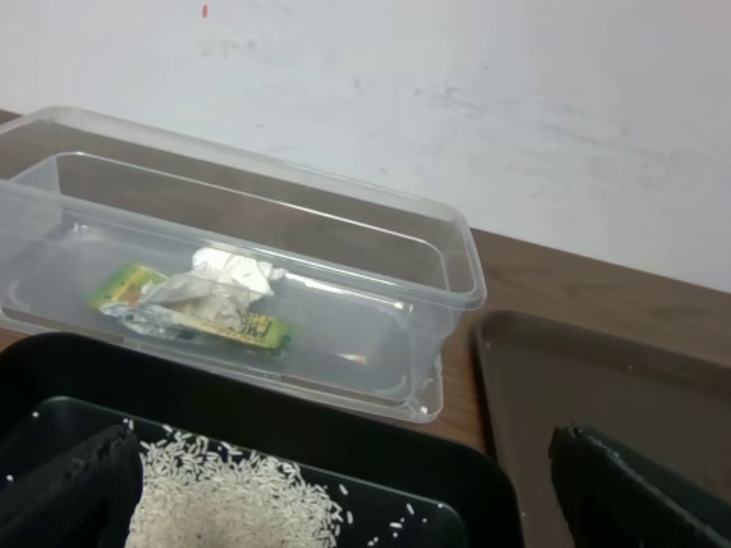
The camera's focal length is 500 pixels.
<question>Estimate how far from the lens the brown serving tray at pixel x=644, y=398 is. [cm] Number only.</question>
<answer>42.0</answer>
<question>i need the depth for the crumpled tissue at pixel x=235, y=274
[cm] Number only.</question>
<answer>28.0</answer>
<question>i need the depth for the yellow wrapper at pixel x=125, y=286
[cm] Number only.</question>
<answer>29.7</answer>
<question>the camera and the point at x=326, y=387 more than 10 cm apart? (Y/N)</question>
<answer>Y</answer>
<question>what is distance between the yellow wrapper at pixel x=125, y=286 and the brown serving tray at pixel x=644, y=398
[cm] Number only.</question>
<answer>41.0</answer>
